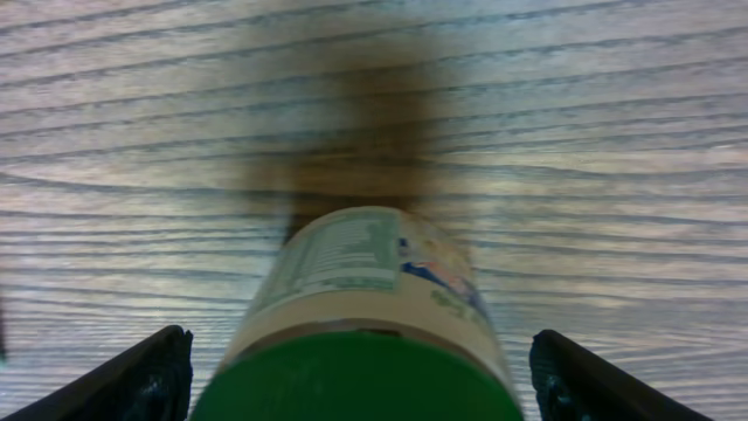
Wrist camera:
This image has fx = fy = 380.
- With depth held fixed, what translation aligns the gripper with the green-lidded jar, in inches?
- Left: 0.0in, up: 1.1in
- Give the lateral move that would center the gripper on the green ribbed lid. Answer in inches.
- Left: 0.1in
